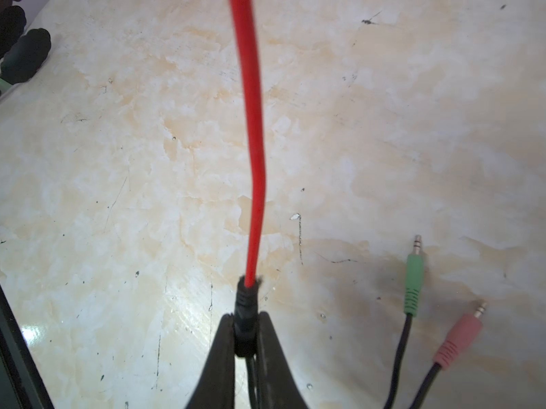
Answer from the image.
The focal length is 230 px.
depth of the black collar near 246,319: 8.3 centimetres
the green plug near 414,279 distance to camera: 15.7 centimetres
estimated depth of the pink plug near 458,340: 14.7 centimetres
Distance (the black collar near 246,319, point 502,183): 18.0 centimetres
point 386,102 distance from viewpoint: 19.1 centimetres
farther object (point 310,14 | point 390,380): point 310,14
